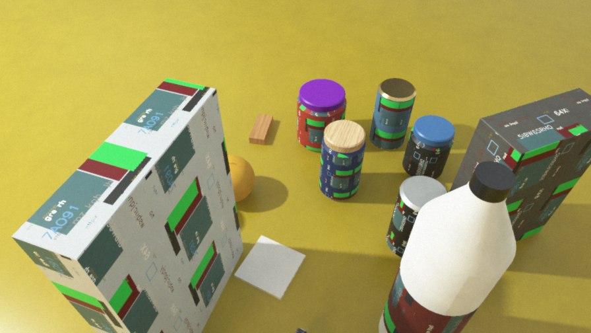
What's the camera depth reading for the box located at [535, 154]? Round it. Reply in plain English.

About 46 cm.

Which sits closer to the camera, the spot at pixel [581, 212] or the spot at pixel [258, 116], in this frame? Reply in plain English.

The spot at pixel [581, 212].

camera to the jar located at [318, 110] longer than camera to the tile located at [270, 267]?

Yes.

